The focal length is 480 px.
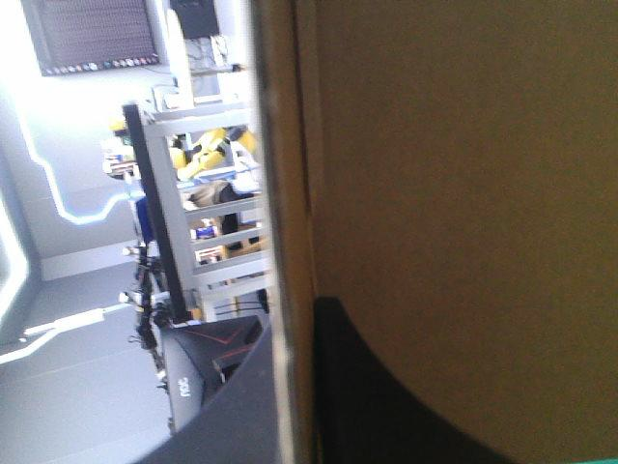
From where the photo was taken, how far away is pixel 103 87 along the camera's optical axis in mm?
4260

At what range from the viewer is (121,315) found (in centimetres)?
358.4

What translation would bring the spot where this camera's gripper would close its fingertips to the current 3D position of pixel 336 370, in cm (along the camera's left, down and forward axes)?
(-0.4, -0.3, -3.7)

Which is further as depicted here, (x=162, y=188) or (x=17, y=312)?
(x=17, y=312)

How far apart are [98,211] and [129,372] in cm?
178.8

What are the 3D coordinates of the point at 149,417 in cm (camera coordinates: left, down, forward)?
(88.6, 118.9, 274.1)

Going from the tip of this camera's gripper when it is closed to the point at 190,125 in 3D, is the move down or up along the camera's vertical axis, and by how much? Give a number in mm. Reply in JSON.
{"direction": "up", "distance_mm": 315}

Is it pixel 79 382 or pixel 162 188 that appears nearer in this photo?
pixel 162 188

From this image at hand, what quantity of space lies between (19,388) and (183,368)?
2221 mm

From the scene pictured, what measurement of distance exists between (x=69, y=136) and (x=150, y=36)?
3.776ft

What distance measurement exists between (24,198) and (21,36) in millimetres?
1359

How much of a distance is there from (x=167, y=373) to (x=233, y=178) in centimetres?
196.6

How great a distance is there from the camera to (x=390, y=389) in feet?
0.253

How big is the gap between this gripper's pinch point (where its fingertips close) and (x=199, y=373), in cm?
136.3

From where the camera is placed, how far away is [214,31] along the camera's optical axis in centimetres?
409.7

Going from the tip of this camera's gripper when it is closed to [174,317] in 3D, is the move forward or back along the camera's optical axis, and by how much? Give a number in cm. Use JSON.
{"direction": "forward", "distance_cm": 145.1}

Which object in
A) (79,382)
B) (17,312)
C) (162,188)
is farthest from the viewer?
(17,312)

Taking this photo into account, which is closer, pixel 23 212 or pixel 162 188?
pixel 162 188

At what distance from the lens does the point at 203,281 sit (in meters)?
1.638

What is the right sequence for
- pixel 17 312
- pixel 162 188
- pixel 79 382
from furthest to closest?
1. pixel 17 312
2. pixel 79 382
3. pixel 162 188

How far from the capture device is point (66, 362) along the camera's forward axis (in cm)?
316.9

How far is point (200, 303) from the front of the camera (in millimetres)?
1648

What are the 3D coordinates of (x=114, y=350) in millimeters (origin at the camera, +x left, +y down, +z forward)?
(1288, 962, 3255)

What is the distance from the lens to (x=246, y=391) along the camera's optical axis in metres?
0.077

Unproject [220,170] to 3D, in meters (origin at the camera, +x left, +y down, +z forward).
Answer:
(0.574, -0.256, 3.248)

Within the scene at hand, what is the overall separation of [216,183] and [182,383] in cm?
198.2

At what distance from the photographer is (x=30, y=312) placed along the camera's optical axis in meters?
3.751
